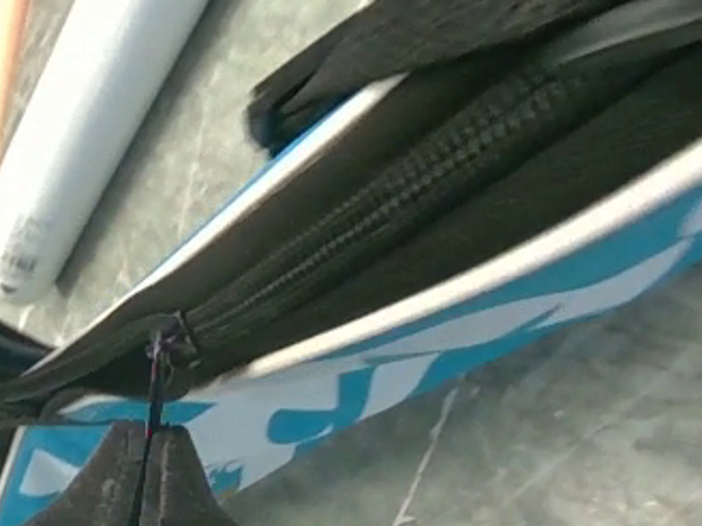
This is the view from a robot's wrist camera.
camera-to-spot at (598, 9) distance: 97 mm
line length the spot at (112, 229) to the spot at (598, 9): 508 mm
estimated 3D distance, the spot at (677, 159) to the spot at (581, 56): 16 mm
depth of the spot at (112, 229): 574 mm
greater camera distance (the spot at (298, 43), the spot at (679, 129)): the spot at (298, 43)
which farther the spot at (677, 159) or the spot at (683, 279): the spot at (683, 279)
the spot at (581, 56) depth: 100 mm
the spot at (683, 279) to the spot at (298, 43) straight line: 226 mm
